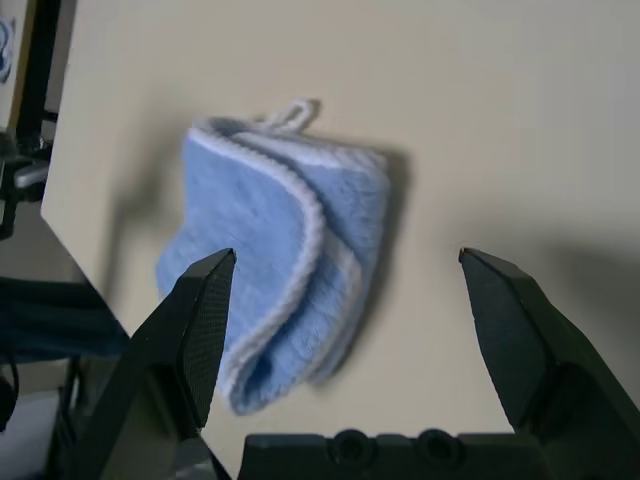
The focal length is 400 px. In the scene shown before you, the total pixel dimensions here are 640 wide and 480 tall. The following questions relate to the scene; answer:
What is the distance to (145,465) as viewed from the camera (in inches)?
2.94

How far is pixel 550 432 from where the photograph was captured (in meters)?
0.08

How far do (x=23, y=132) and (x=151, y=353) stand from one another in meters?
1.41

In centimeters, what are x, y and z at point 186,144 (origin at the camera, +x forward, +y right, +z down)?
(25.8, -8.4, -6.3)

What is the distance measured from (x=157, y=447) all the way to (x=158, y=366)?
0.66 inches

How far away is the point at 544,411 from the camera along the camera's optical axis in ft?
0.28

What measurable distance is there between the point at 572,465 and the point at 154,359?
8.6 centimetres

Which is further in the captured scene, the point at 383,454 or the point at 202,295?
the point at 202,295

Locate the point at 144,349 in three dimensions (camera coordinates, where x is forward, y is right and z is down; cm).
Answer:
(8.2, -3.6, 2.3)

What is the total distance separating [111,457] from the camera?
0.06 meters

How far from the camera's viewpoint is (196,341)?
92 mm

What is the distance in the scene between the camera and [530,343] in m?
0.09

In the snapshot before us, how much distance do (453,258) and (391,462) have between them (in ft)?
0.44

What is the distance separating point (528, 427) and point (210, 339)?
7.8cm

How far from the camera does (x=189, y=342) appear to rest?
87mm

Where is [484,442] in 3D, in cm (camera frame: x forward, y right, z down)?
(6.5, 2.8, 3.4)

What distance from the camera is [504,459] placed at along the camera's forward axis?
0.06 metres

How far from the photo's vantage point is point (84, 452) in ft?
0.21

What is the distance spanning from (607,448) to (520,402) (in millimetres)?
20
